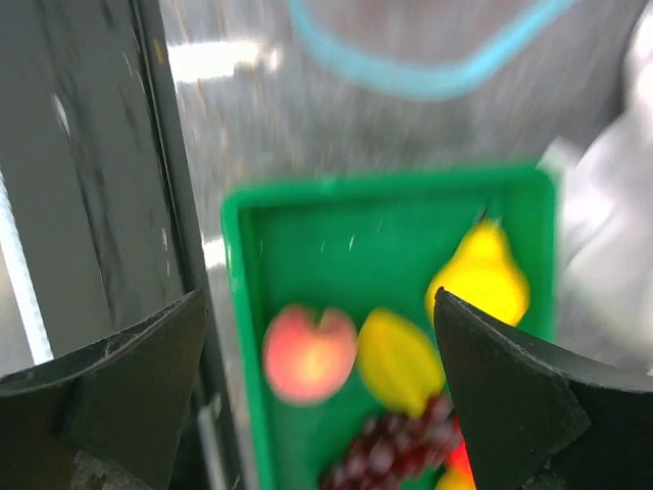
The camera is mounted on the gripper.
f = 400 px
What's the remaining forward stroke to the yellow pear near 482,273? About 0.099 m along the axis.
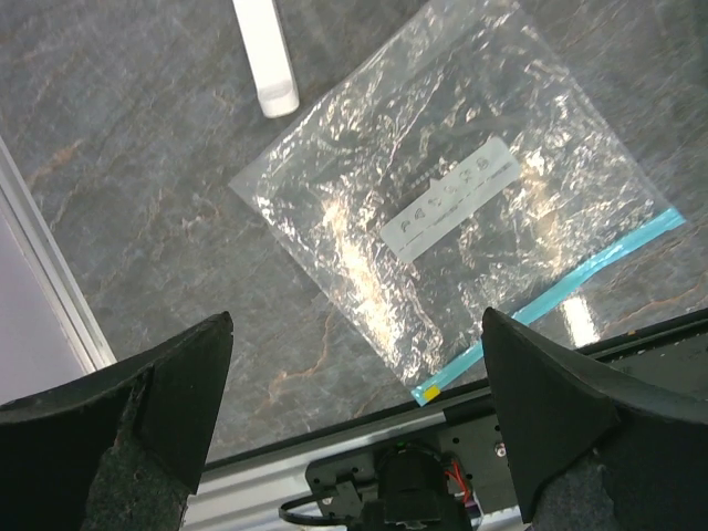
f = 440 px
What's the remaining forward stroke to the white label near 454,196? About 0.195 m along the axis.
